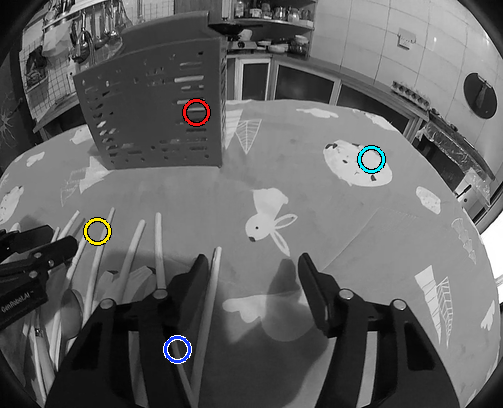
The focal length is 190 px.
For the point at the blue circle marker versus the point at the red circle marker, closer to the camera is the point at the blue circle marker.
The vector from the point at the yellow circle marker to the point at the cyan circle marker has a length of 33.4 centimetres.
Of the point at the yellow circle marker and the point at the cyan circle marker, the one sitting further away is the point at the cyan circle marker.
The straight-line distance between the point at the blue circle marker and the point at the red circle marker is 18.1 centimetres.
